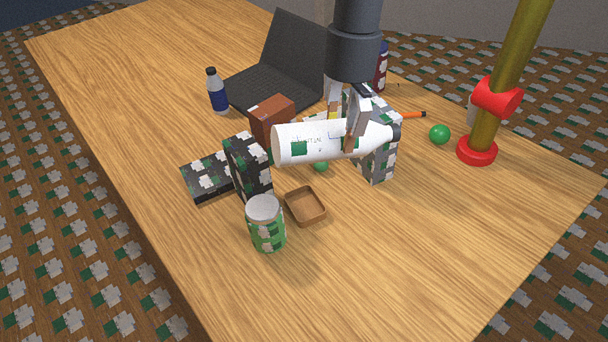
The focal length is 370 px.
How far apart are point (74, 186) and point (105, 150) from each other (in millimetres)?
1492

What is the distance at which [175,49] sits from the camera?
4.841ft

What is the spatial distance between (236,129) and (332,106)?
603 mm

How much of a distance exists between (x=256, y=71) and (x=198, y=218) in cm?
63.0

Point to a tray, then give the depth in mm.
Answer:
[305,206], 881 mm

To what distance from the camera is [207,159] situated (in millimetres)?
983

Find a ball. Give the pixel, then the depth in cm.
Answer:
(439, 134), 96.3 cm

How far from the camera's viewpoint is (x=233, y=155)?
767 mm

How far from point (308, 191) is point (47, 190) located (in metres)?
2.109

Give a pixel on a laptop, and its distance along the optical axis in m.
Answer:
(283, 66), 1.261 m

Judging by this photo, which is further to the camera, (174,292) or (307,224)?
(174,292)

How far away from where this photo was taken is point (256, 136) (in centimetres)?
95.0

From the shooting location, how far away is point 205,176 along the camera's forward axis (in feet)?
3.083

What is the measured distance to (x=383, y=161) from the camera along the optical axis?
868mm

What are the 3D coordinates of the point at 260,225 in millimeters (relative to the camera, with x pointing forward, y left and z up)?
(725, 87, -108)

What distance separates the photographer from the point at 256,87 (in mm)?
1226

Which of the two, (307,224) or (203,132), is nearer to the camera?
(307,224)

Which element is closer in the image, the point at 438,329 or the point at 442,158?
the point at 438,329

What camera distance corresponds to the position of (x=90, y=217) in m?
2.107

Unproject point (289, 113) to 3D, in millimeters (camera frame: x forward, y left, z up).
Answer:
(927, 37, 145)
